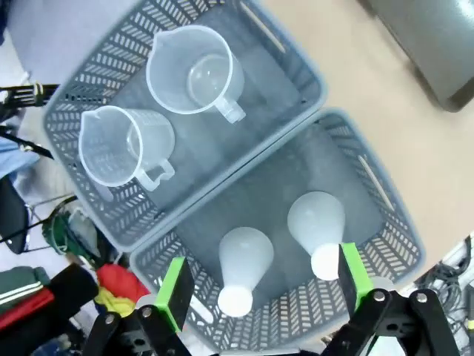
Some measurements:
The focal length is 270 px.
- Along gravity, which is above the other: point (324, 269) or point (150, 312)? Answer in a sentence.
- It's point (150, 312).
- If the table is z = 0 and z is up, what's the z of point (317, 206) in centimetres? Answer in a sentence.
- It's 5.4 centimetres up.
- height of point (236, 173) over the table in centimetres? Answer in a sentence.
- It's 13.4 centimetres up.
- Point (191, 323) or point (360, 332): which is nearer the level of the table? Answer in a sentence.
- Point (191, 323) is lower.
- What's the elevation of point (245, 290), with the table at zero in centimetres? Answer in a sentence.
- Its height is 14.3 centimetres.
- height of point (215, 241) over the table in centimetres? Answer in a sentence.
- Its height is 1.5 centimetres.
